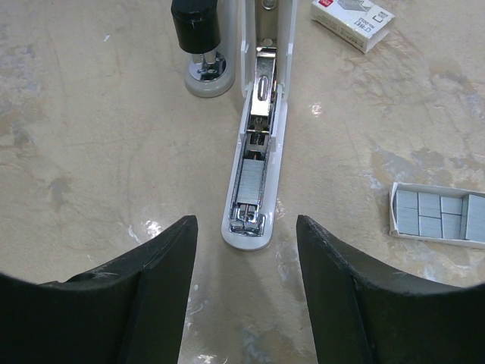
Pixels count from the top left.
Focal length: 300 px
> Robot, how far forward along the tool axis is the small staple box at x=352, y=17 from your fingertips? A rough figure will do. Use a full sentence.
The fingertips would draw level with the small staple box at x=352, y=17 after a forward move of 15 centimeters.
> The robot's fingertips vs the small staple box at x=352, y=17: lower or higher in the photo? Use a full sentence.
In the photo, the robot's fingertips appear lower than the small staple box at x=352, y=17.
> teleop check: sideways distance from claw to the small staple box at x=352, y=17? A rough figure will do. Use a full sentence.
To line the gripper up with the small staple box at x=352, y=17, it needs to move 8 centimeters right.
